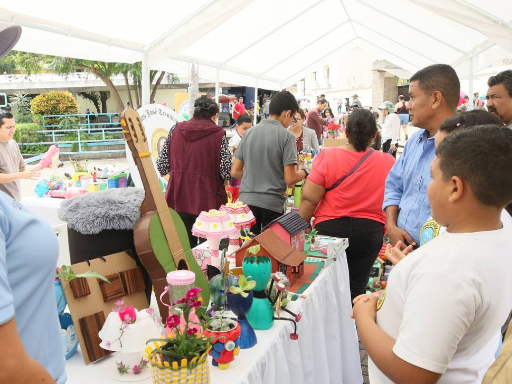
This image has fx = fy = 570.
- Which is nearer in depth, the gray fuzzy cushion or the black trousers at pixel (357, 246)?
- The gray fuzzy cushion.
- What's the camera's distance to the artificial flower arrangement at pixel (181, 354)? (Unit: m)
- 1.77 meters.
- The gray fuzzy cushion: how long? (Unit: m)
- 0.33 meters.
